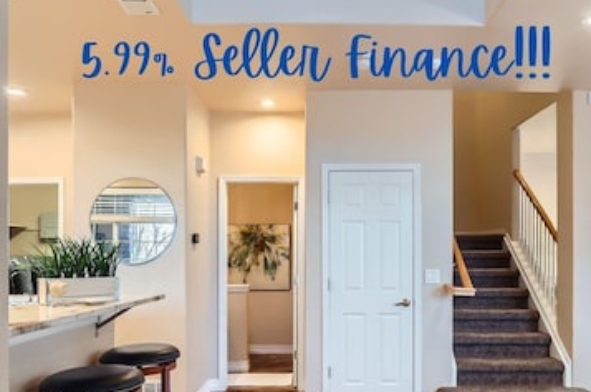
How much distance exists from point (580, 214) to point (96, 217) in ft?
12.9

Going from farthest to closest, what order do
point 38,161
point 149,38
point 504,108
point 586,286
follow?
point 504,108, point 38,161, point 586,286, point 149,38

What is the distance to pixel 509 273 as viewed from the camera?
17.2 feet

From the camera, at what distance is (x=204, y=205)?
4.66 meters

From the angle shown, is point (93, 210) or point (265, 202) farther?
point (265, 202)

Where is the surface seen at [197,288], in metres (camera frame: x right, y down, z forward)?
(-0.83, 0.81, 4.40)

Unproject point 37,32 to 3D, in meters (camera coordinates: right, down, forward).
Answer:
(-1.57, -0.98, 3.34)

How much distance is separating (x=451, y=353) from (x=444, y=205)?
4.01 ft

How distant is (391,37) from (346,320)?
7.22 ft

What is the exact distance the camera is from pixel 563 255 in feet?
14.1

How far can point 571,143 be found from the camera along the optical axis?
4260 millimetres

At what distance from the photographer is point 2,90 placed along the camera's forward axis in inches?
56.7

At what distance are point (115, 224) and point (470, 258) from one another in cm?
374

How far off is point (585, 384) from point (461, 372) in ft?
3.39

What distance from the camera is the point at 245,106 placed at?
4.79m

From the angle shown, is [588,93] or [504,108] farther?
[504,108]

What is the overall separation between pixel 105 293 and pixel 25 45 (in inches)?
73.0

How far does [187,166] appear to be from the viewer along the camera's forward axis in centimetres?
422

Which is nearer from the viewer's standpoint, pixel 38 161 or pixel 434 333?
pixel 434 333

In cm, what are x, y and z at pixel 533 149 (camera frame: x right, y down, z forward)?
(328, -62, 702)

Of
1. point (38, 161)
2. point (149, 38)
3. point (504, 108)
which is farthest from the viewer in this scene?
point (504, 108)

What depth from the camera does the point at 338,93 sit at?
4334 millimetres

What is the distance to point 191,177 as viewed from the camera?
4.32 meters
